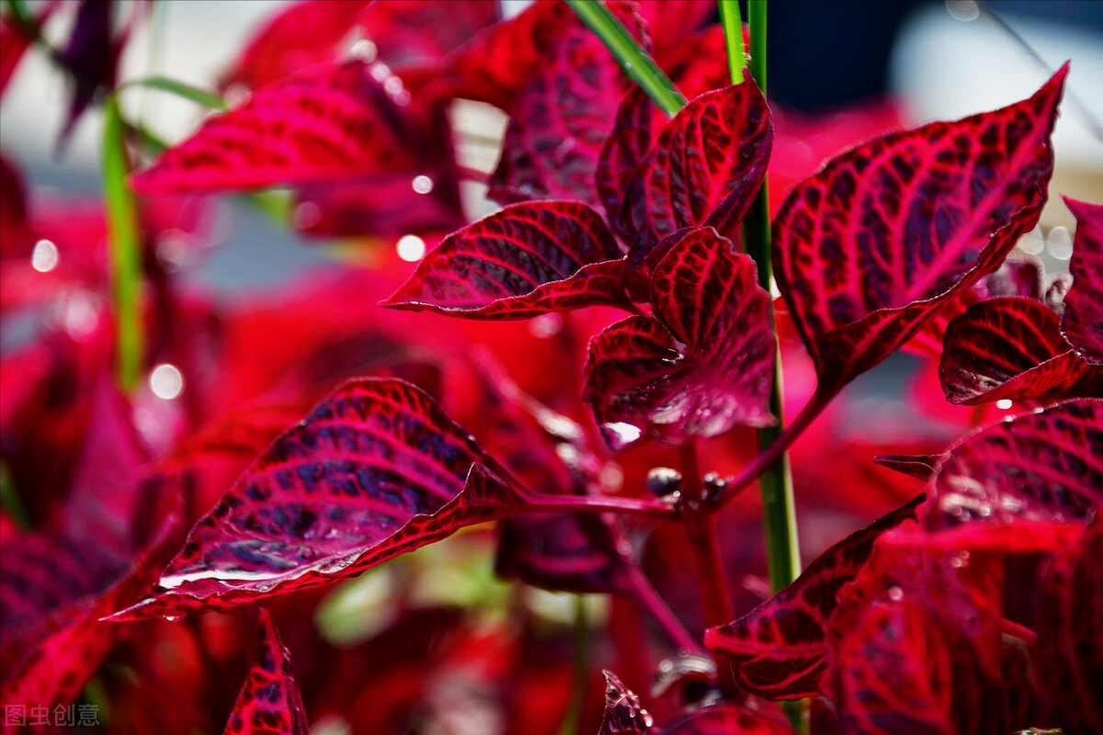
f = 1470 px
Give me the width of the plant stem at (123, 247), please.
0.6 centimeters.
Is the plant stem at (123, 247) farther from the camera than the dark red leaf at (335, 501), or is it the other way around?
The plant stem.
